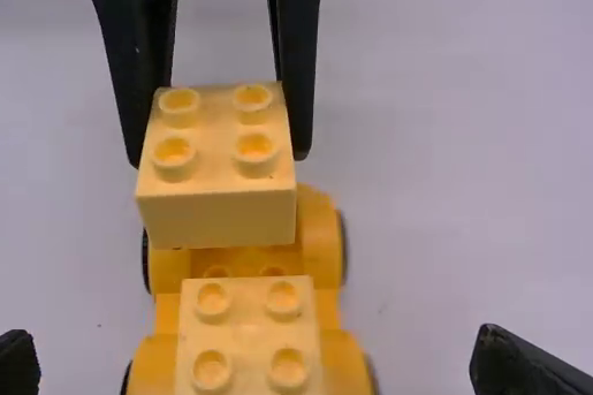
What's the lateral misalignment of the yellow block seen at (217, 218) relative to the jaws? Measure in centimeters. -> 0.8 cm left.
Distance the end effector must still advance to draw even with the yellow block? Measure in centimeters. -> It's 1.1 cm.
To have my jaws aim straight at the yellow block, which way in my camera view: up or down? -> Go up to aim at the yellow block.
